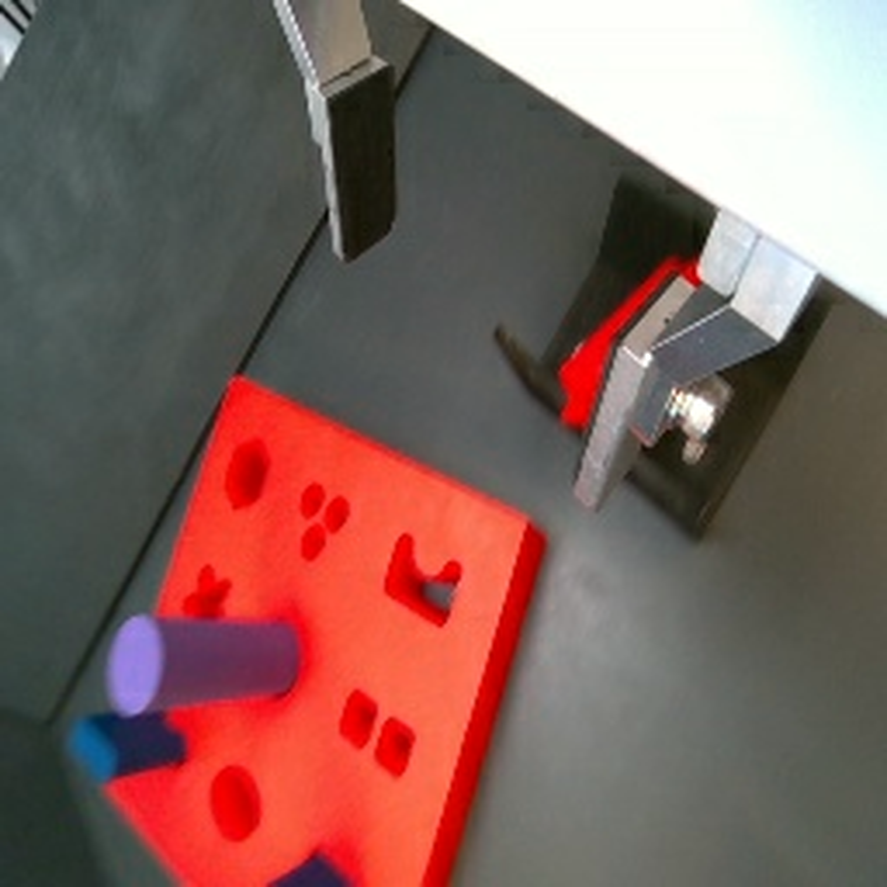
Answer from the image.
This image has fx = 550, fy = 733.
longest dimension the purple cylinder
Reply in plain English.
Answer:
My estimate is 9.9 cm.
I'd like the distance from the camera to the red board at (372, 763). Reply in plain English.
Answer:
Estimated at 29.4 cm.
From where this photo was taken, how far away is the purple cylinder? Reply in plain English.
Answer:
23.7 cm from the camera.
